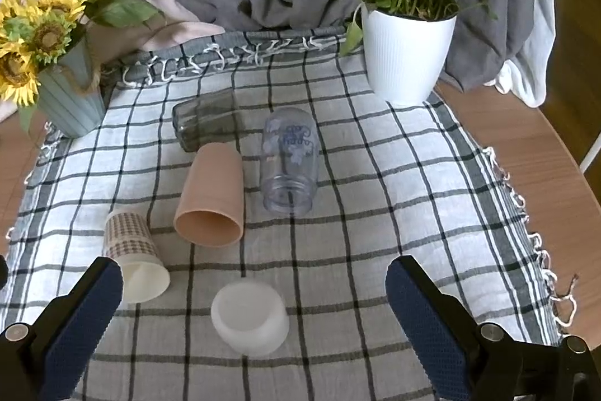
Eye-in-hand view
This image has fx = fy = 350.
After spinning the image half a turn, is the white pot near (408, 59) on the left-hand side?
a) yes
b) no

a)

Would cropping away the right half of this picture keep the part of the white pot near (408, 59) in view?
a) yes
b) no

b)

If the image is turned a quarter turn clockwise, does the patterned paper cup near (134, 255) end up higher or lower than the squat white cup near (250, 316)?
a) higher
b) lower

a)

